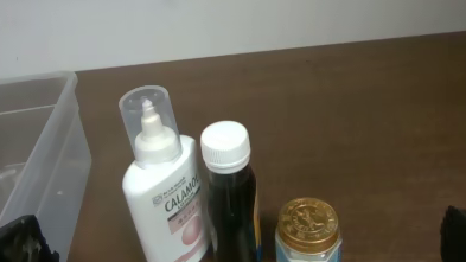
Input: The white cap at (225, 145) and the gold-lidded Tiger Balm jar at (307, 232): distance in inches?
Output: Approximately 3 inches
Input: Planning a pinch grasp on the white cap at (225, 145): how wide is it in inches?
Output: Approximately 1 inch
